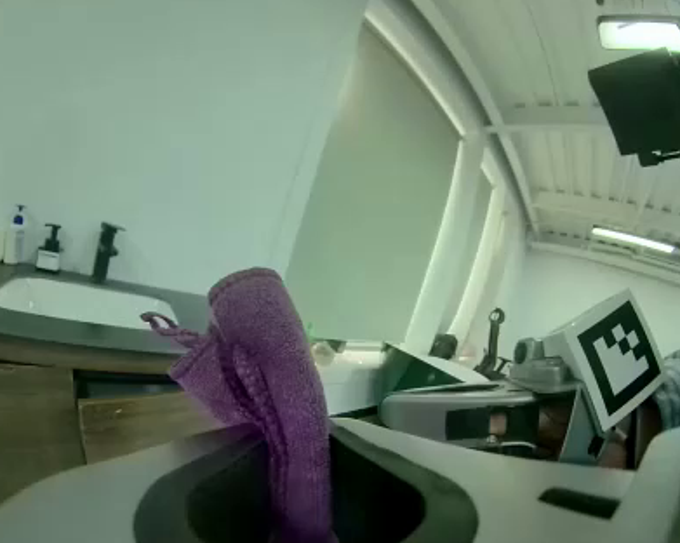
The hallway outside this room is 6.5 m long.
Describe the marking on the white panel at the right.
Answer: It has a black square border with a blocky black-and-white pattern inside.
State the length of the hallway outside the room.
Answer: 6.5 m
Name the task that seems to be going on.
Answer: handling a purple towel
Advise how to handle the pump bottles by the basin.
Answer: keep upright, avoid pressing the pumps
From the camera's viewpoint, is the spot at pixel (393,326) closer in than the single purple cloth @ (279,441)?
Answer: no
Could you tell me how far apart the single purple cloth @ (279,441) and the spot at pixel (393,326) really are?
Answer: approx. 7.2 ft
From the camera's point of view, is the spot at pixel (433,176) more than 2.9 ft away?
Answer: yes
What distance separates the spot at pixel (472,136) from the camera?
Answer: approx. 7.7 ft
